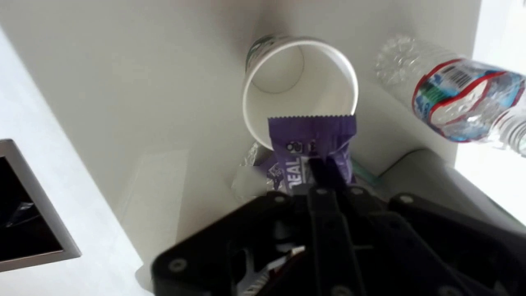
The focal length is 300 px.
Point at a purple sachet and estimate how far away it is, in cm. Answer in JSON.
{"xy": [309, 137], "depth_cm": 16.4}
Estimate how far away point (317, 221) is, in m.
0.10
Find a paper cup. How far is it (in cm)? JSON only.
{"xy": [300, 83], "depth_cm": 33.9}
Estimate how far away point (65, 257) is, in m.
0.42
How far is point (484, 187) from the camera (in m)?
0.48
